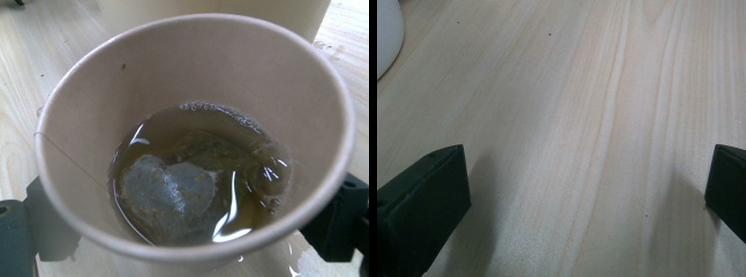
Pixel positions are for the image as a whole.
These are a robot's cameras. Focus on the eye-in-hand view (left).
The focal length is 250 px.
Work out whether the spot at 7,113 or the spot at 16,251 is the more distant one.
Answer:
spot at 7,113
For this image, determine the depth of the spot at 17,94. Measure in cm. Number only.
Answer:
20.3
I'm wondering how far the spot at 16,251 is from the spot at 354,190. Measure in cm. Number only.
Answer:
8.1
